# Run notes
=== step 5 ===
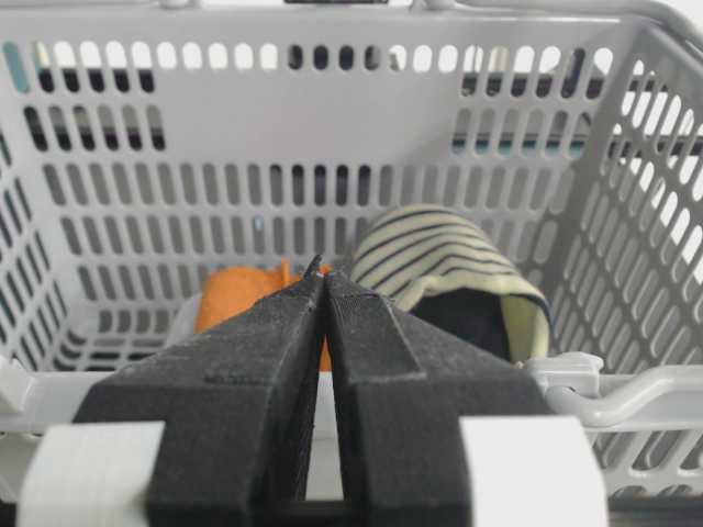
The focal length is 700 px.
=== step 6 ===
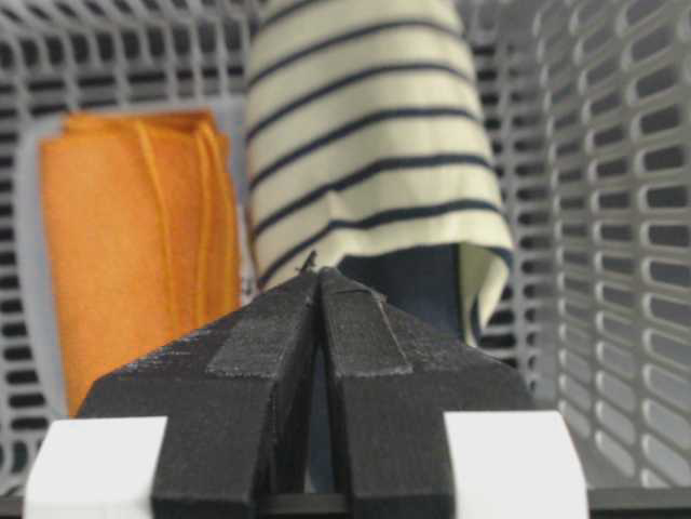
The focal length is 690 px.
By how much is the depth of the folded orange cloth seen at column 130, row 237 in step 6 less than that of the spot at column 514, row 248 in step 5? 24.4 centimetres.
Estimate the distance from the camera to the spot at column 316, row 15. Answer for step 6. 26.8 centimetres.
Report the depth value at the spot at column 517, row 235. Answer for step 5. 53.1 centimetres.
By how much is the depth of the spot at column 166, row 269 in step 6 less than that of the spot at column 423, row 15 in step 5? 11.5 centimetres.
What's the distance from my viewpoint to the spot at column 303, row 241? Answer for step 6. 26.5 centimetres.
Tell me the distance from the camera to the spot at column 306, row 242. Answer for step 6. 26.4 centimetres.
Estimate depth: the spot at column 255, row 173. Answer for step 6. 28.3 centimetres.
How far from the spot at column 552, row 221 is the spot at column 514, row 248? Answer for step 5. 3.5 centimetres.
